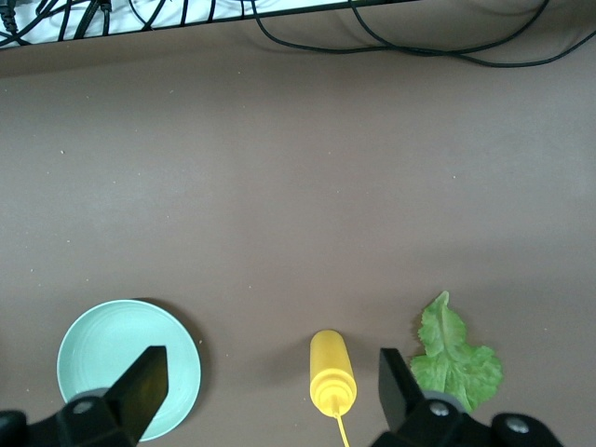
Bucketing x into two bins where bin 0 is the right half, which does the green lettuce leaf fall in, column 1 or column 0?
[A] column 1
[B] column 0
[B]
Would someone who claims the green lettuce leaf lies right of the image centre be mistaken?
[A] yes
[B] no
[B]
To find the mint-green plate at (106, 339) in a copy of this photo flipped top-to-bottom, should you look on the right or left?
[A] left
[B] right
[A]
